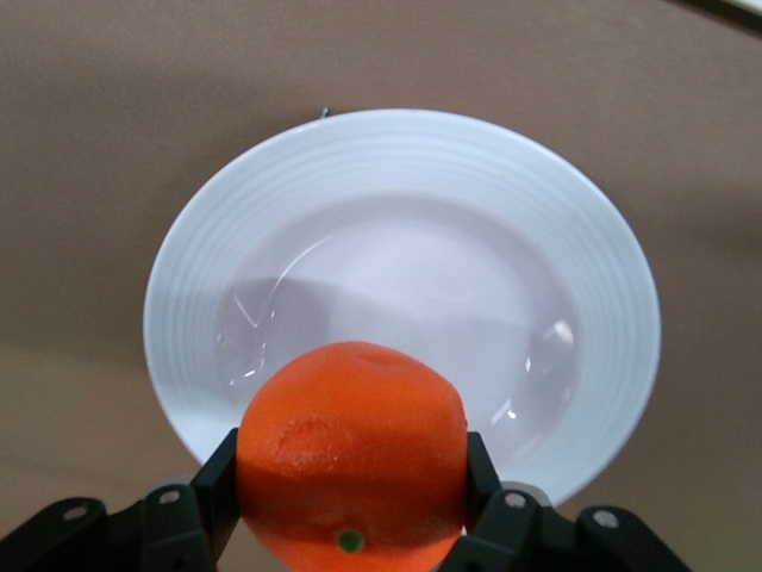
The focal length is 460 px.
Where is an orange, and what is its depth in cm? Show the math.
Pixel: (351, 459)
Edge pixels: (237, 457), (467, 457)
Size in pixels = 467 − 237 = 230 px
Physical size ≈ 6.3 cm
Distance from the camera = focal length × physical size / size in pixels = 460 × 6.3 / 230 = 12.6 cm
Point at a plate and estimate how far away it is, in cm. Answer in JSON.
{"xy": [595, 310], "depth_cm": 18.7}
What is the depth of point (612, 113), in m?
0.180
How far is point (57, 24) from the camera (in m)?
0.176
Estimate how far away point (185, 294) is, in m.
0.190
